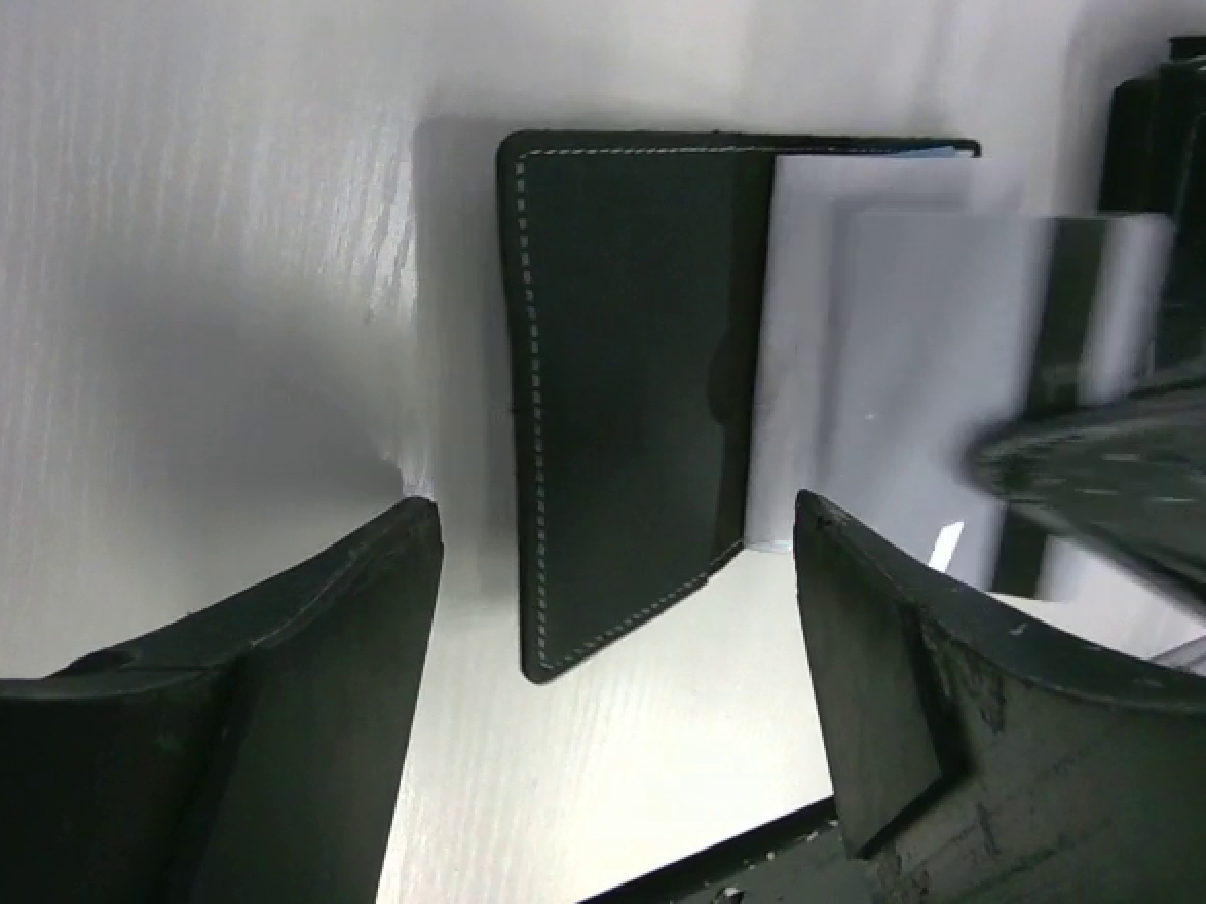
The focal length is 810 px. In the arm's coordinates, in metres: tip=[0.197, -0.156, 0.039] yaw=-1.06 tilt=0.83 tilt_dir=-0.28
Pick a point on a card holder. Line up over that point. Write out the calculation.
Card holder: pixel (631, 227)
Spot straight below the gripper: (569, 490)
Offset right in the image ≈ 0.017 m
Offset up in the image ≈ 0.050 m
Image right, in the arm's axes = (cos(yaw), sin(yaw)) = (cos(-1.06), sin(-1.06)) = (0.489, -0.872)
Image up, in the arm's axes = (-sin(yaw), cos(yaw)) = (0.872, 0.489)
Move = offset right × image right + offset up × image up = 0.017 × (0.489, -0.872) + 0.050 × (0.872, 0.489) = (0.052, 0.010) m
Target = tip + move = (0.197, -0.156) + (0.052, 0.010) = (0.249, -0.146) m
Distance to move = √(0.052² + 0.010²) = 0.053 m
Lined up before the move (within 0.02 m)? 0.053 ≥ 0.02, so no
